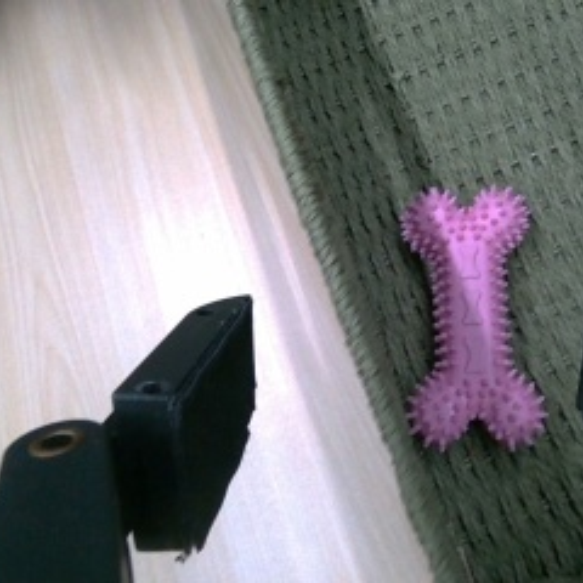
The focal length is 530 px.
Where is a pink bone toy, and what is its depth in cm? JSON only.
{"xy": [472, 319], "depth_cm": 22.8}
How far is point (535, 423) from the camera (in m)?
0.22
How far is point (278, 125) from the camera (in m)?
0.16
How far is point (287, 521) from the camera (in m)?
0.25
